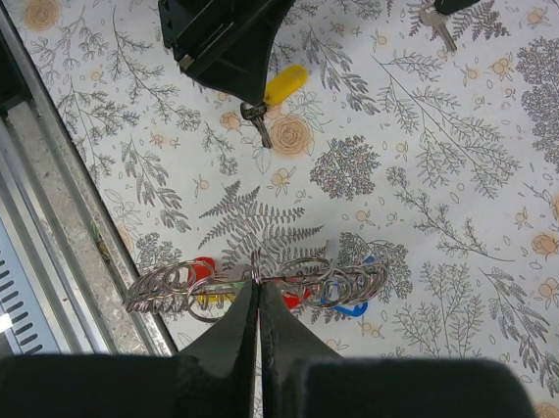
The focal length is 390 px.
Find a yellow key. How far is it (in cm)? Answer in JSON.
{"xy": [292, 77], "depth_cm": 35.3}
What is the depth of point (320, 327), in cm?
32.7
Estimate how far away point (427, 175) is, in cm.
33.8
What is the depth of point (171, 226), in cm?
34.9
